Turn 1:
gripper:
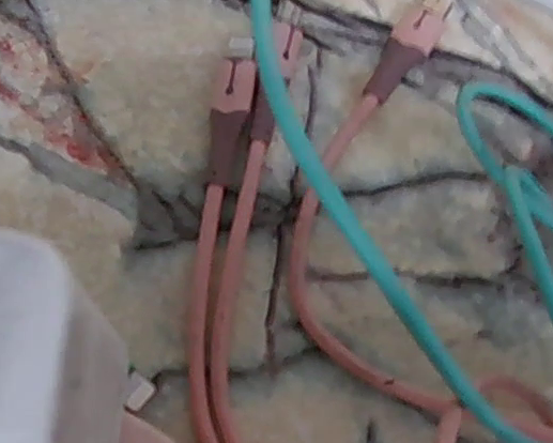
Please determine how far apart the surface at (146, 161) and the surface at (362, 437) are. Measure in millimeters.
It comes to 78 millimeters.
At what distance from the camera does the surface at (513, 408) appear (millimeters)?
Its depth is about 158 millimeters.
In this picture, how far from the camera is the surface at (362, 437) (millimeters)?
About 152 millimeters from the camera.
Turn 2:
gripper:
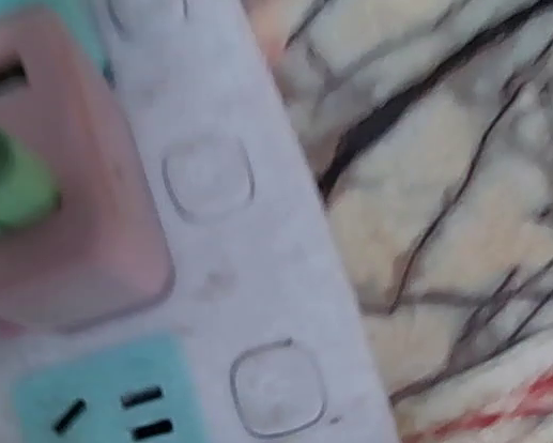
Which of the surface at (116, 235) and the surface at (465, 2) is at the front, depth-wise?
That would be the surface at (116, 235).
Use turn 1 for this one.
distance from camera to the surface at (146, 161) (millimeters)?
Around 162 millimeters.
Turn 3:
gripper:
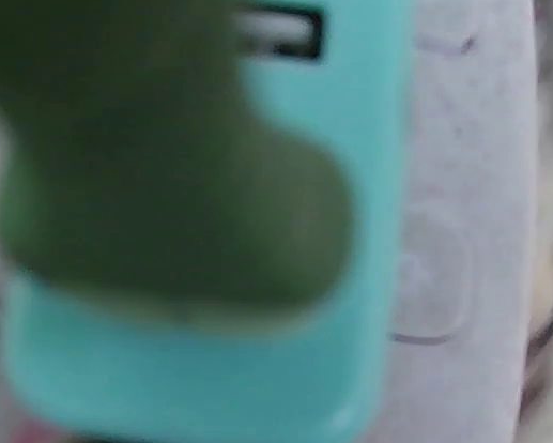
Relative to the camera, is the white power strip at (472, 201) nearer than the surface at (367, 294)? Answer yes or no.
no
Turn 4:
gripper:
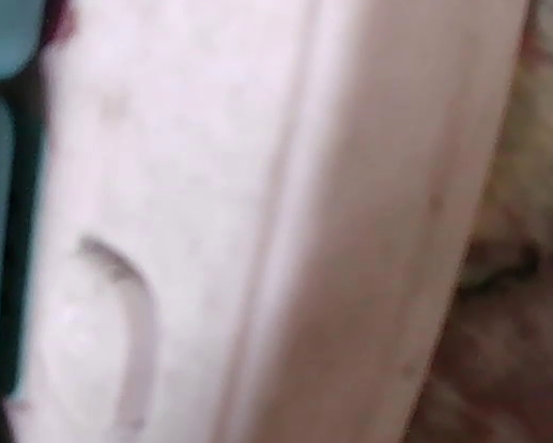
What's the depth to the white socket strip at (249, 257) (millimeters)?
About 53 millimeters.
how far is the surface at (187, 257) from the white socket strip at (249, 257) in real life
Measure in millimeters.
It comes to 7 millimeters.
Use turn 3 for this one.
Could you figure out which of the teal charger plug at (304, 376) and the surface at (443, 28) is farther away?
The surface at (443, 28), I'd say.
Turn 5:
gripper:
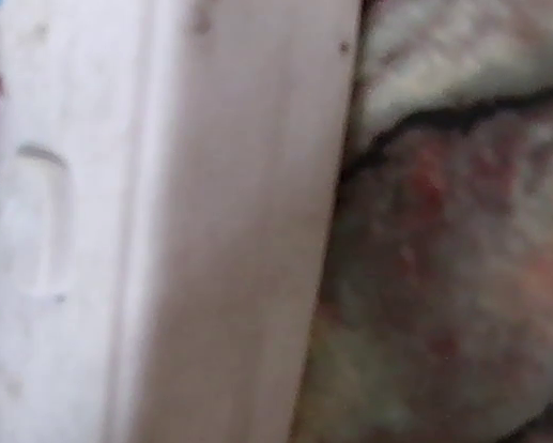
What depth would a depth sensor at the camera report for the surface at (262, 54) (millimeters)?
Around 68 millimeters.
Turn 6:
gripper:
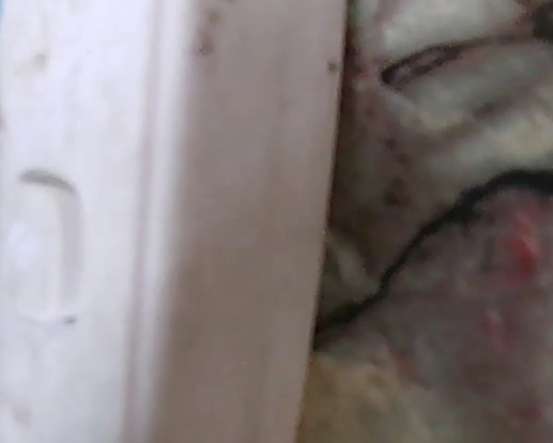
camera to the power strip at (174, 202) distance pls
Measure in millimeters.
The power strip at (174, 202) sits about 67 millimeters away.
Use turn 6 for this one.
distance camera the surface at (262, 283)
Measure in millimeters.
Its depth is about 76 millimeters.
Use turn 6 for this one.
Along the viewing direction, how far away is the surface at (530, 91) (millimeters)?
Looks like 71 millimeters.
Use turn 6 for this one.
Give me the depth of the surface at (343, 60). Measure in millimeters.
Depth: 86 millimeters.
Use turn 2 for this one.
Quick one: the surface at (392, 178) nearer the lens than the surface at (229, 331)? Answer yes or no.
no
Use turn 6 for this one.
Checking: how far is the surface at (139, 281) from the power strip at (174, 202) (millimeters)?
About 8 millimeters.
